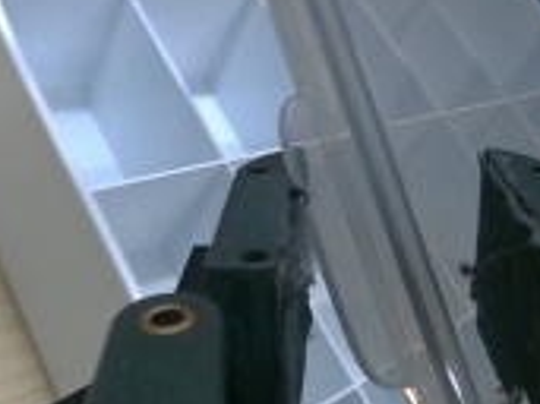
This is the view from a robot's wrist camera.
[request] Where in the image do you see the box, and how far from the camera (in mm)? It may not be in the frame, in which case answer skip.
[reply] (96, 64), 258 millimeters
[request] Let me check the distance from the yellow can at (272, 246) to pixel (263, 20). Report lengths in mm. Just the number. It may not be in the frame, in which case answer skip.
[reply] skip
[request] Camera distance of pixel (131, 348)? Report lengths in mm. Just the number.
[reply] 67
